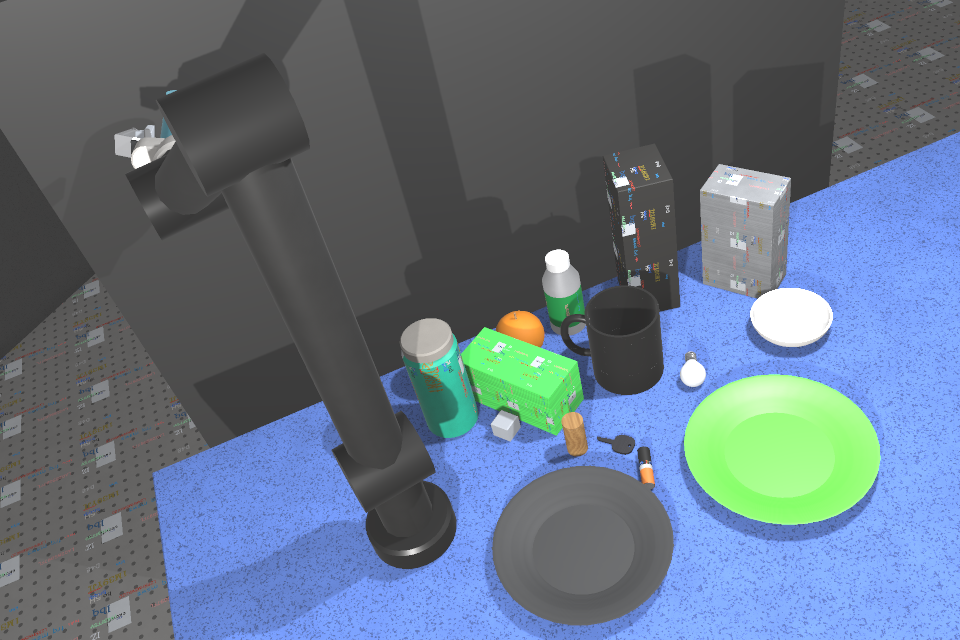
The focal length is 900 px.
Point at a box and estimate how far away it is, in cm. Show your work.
Position in the image: (522, 379)
Edge pixels: (507, 411), (535, 346)
Span in the image = √((535 - 507)² + (411 - 346)²) = 71 px
True span ≈ 8.7 cm
Depth = focal length · true span / span in the image = 900 · 8.7 / 71 = 110.3 cm
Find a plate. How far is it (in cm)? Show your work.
Position in the image: (782, 449)
Edge pixels: (684, 438), (879, 460)
Span in the image = √((879 - 684)² + (460 - 438)²) = 196 px
True span ≈ 20.2 cm
Depth = focal length · true span / span in the image = 900 · 20.2 / 196 = 92.8 cm
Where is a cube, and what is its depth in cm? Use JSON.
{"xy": [505, 425], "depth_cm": 107.3}
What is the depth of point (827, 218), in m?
1.256
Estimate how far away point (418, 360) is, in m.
1.009
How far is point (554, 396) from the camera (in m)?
1.040
